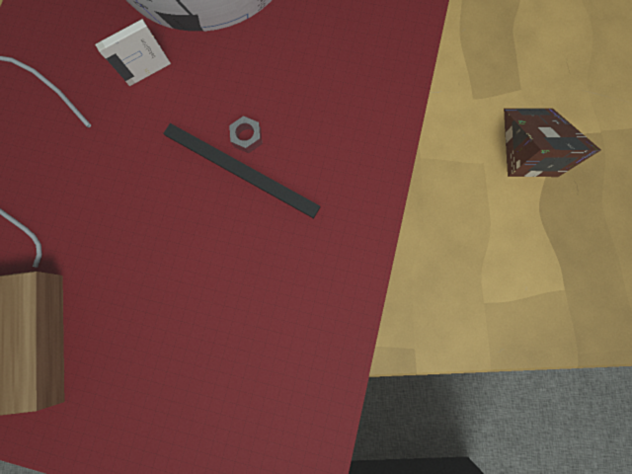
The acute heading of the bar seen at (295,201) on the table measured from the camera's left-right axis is 30°.
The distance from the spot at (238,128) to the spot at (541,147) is 25 centimeters.
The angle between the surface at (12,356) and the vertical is 90°.
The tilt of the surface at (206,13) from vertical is 11°.
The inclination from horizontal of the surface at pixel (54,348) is 90°.
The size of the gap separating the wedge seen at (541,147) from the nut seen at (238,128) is 22 centimeters.
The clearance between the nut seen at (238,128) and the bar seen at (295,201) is 1 centimeter.
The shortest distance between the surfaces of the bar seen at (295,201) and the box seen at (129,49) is 6 centimeters.
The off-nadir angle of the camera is 10°.
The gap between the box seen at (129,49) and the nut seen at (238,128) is 9 centimeters.
